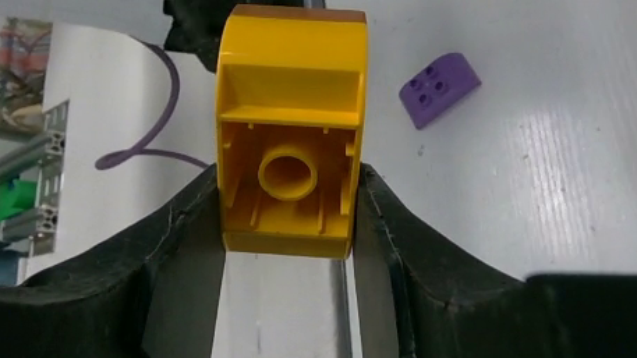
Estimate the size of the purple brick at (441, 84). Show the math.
Actual span: about 5.8 cm
Edges: (408, 109), (468, 64)
Span in pixels = sqrt((468 - 408)^2 + (109 - 64)^2) = 75 px
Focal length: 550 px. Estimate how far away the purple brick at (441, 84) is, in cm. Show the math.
Depth = focal length * actual span / span in pixels = 550 * 5.8 / 75 = 42.5 cm
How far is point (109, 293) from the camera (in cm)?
6.4
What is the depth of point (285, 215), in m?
0.132
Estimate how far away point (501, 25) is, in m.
0.422
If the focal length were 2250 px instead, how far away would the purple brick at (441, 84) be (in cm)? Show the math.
Depth = focal length * actual span / span in pixels = 2250 * 5.8 / 75 = 174.0 cm
